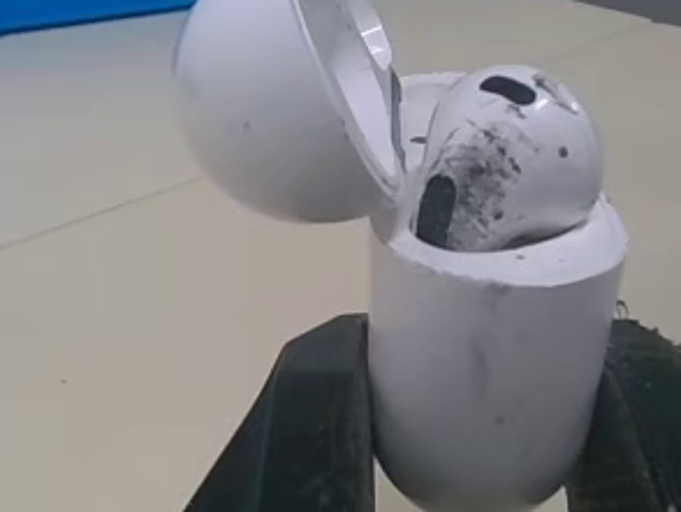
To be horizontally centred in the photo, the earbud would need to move left.
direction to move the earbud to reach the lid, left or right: left
